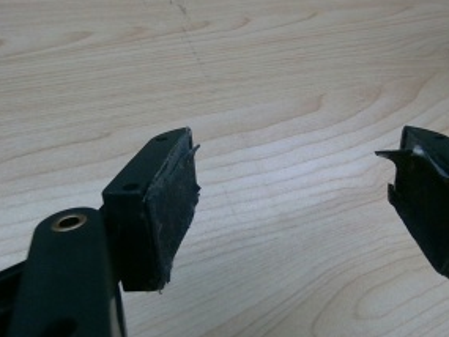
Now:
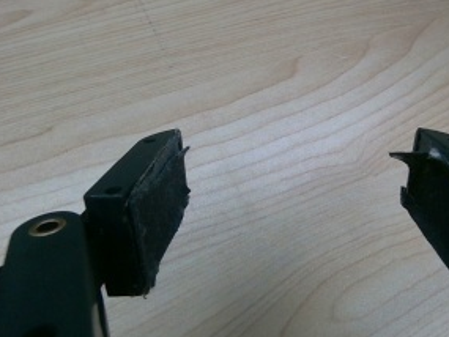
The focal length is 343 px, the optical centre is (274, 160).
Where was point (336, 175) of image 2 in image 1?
[356, 195]
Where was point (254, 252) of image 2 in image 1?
[288, 254]
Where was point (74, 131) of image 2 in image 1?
[130, 138]
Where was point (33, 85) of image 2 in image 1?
[93, 96]
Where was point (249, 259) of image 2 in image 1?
[284, 260]
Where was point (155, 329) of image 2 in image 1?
[202, 314]
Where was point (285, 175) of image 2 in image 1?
[314, 192]
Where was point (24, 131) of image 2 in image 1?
[85, 134]
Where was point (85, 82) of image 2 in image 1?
[139, 98]
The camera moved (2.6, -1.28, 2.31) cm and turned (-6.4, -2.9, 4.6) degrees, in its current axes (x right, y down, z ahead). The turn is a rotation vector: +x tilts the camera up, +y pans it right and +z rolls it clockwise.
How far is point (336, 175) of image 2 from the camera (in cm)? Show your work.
In image 1: (356, 195)
Lens distortion: small
Without the rotation = (356, 195) rotated by (6.4, 2.9, -4.6) degrees = (375, 149)
Shift in x = 375 - 336 = 39 px
Pixels from centre = 375 - 274 = 101 px
Depth = (focal length * move right - pixels from centre * move ahead) / shift = (343 * 2.6 - 101 * 2.31) / 39 = (891.8 - 233.31) / 39 = 658.49 / 39 = 16.9 cm
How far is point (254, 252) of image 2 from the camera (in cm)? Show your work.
In image 1: (288, 254)
Lens distortion: small
Without the rotation = (288, 254) rotated by (6.4, 2.9, -4.6) degrees = (311, 212)
Shift in x = 311 - 254 = 57 px
Pixels from centre = 311 - 274 = 37 px
Depth = (focal length * move right - pixels from centre * move ahead) / shift = (343 * 2.6 - 37 * 2.31) / 57 = (891.8 - 85.47) / 57 = 806.33 / 57 = 14.1 cm
